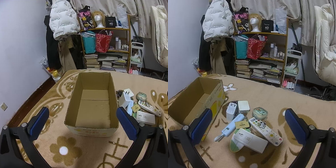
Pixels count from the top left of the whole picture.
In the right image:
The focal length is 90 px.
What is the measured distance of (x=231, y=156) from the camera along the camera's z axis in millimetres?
190

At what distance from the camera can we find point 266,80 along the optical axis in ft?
3.876

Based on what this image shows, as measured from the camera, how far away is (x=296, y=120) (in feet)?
0.250

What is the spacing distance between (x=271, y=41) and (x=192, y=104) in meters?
1.161

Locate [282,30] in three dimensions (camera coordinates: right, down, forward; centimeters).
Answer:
(36.0, -60.7, 80.6)

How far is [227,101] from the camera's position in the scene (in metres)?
0.394

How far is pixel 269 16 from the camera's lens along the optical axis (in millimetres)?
832

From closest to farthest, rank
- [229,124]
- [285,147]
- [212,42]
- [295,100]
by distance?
[285,147]
[229,124]
[295,100]
[212,42]

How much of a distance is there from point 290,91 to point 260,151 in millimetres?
389

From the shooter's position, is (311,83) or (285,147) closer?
(285,147)

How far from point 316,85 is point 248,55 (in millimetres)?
1215

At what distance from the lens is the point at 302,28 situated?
80.2cm

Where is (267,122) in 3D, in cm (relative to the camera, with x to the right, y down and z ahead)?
(6.2, 15.0, 30.9)

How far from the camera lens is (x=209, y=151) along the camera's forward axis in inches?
7.57

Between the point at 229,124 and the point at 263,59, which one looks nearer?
the point at 229,124

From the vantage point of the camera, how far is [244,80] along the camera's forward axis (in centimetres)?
58.5

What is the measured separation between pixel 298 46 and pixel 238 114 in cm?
93.4
